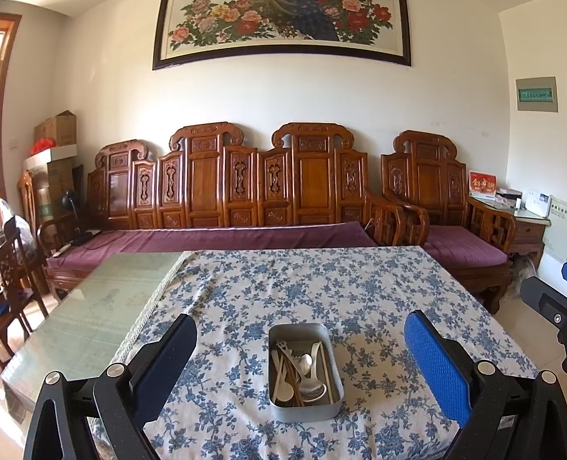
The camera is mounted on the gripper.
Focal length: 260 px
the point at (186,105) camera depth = 154.7 centimeters
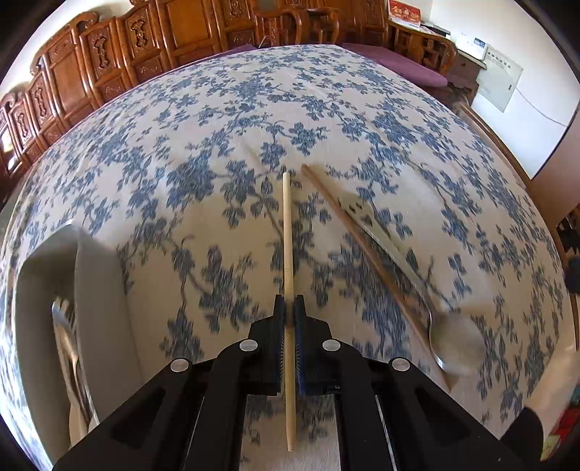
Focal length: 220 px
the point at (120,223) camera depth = 16.3 centimeters
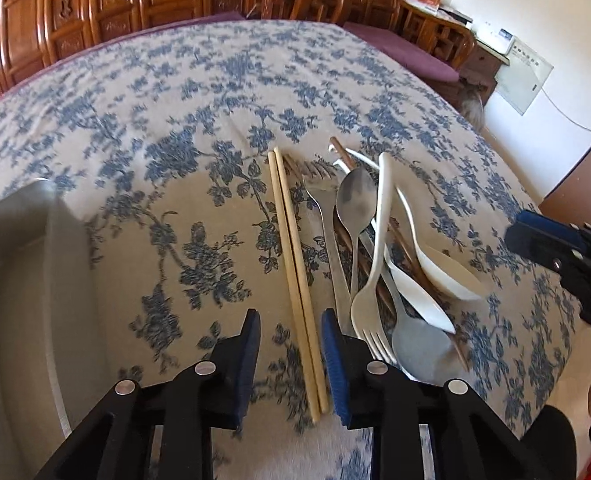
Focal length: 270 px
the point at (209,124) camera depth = 22.8 centimeters
